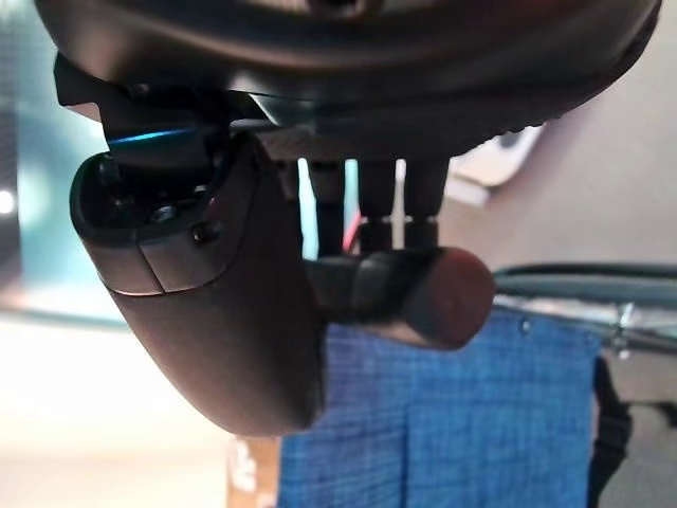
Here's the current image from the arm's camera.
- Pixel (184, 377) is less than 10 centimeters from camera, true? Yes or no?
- yes
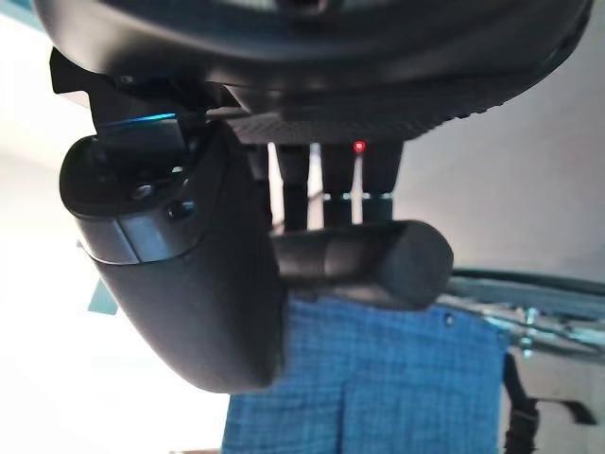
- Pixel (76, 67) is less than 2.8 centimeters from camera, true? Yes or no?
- no
